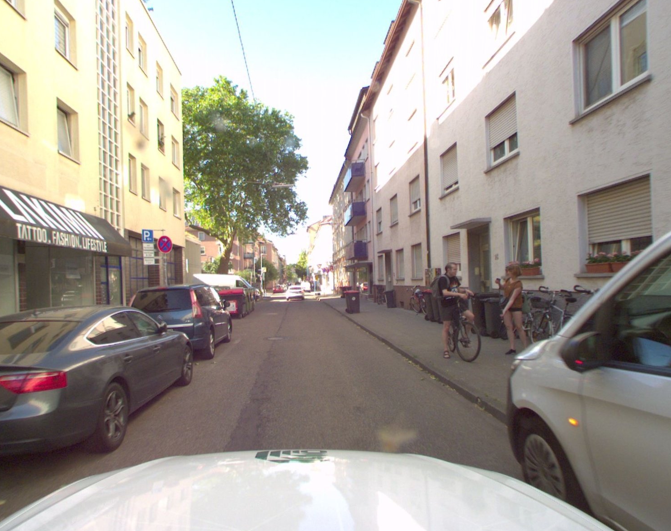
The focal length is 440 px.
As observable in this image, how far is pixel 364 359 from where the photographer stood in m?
8.85

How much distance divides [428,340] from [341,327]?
16.5 feet

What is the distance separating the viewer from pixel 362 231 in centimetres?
3420

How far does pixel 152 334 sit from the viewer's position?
220 inches

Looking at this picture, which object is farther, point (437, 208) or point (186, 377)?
point (437, 208)

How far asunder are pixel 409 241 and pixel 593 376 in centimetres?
1787

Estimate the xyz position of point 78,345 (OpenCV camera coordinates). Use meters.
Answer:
(-2.38, 0.73, 3.77)

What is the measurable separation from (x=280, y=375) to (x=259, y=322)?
34.0ft

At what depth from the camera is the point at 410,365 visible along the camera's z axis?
8.28 m

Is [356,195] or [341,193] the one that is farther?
[341,193]

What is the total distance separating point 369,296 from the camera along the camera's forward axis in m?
31.5

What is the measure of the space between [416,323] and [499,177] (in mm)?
5253

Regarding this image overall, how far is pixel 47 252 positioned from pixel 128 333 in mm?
10826

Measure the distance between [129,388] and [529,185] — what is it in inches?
355

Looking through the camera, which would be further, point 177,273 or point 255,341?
point 177,273

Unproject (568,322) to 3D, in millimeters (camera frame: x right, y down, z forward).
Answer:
(1312, 331, 2682)

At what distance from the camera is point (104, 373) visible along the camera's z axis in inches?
149

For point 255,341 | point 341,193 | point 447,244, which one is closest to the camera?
point 255,341

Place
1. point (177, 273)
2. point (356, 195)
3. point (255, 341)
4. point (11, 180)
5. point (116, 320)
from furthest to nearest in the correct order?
point (356, 195)
point (177, 273)
point (255, 341)
point (11, 180)
point (116, 320)

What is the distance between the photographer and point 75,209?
39.7 feet

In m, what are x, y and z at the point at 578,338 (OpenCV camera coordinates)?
(1.24, 0.38, 2.44)

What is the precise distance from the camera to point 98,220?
12774 millimetres

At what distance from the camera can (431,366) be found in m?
7.83
